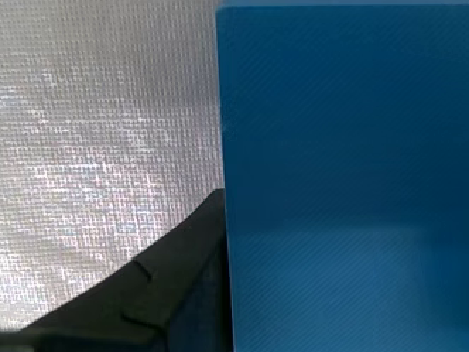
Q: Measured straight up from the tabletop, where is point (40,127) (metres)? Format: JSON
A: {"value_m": 0.000}
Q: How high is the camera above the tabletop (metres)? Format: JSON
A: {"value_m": 0.113}
